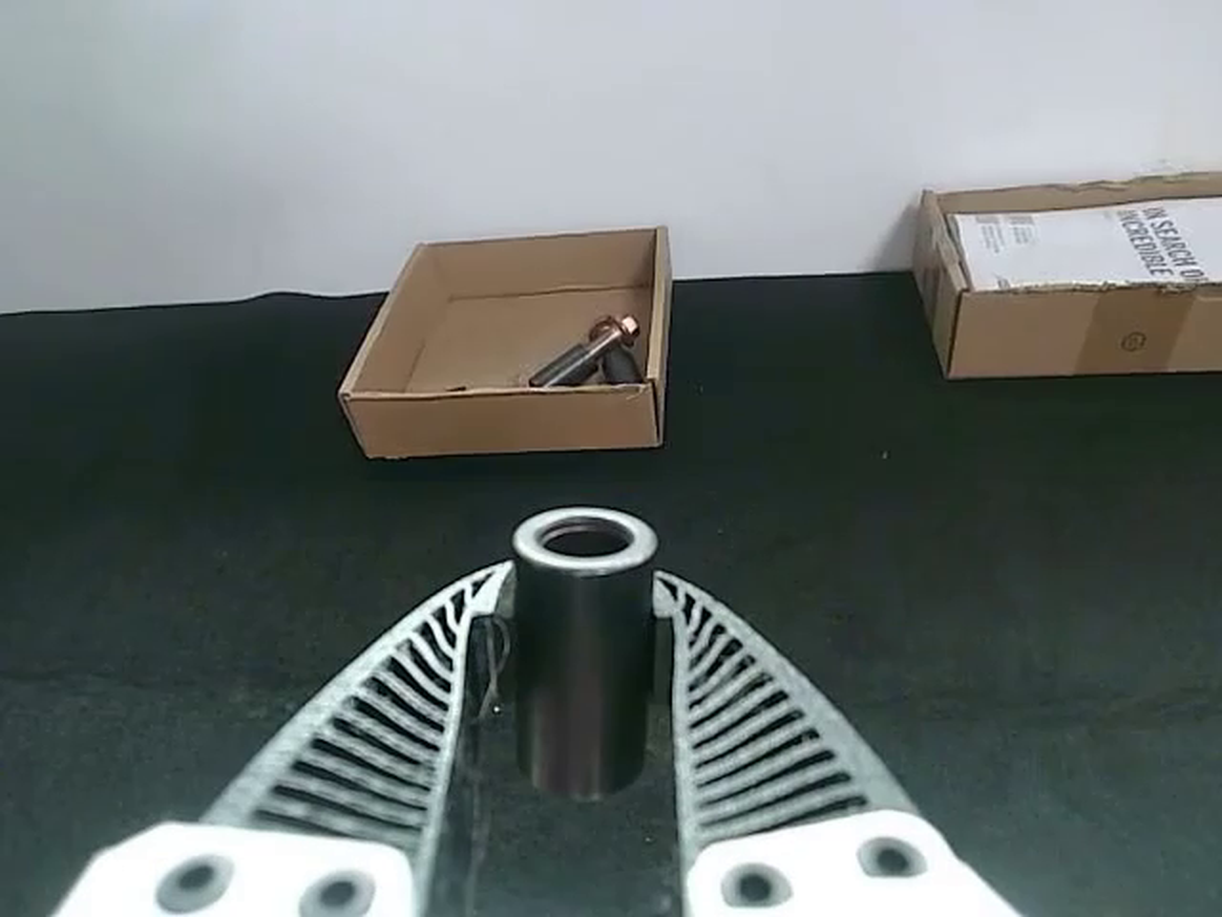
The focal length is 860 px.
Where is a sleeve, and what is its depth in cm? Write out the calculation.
Pixel: (583, 669)
Edges: (585, 507), (585, 799)
Span in the image = 799 - 507 = 292 px
Real span ≈ 4.3 cm
Distance = focal length × real span / span in the image = 860 × 4.3 / 292 = 12.7 cm
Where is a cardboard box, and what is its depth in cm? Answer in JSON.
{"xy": [501, 409], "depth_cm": 42.8}
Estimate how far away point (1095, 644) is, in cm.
32.1
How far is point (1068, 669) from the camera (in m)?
0.315
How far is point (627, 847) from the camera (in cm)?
28.8
